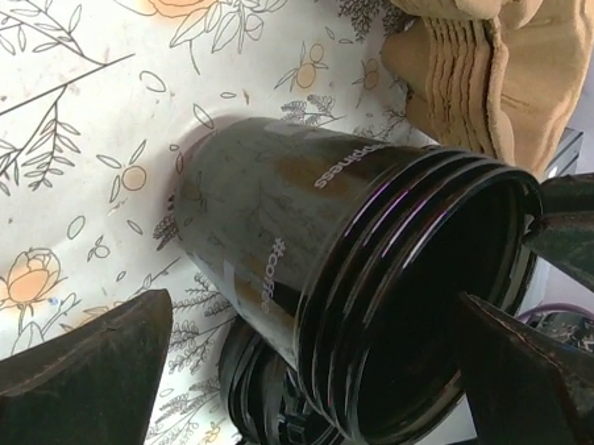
[request] I'm trying to tell which is farther from the camera, the surface at <194, 174> or the surface at <376, 307>.
A) the surface at <376, 307> B) the surface at <194, 174>
[reply] B)
[request] How far would I have to move to get from the surface at <19, 342> to the surface at <570, 33> in a straight line?
A) 13.7 centimetres B) 58.4 centimetres C) 28.3 centimetres
[reply] C)
[request] Nearer to camera: the surface at <202, 33>, or the surface at <590, 216>?
A) the surface at <590, 216> B) the surface at <202, 33>
[reply] A)
[request] I need to know which of the surface at <570, 33> and the surface at <19, 342> is farther from the camera.
A) the surface at <19, 342> B) the surface at <570, 33>
[reply] B)
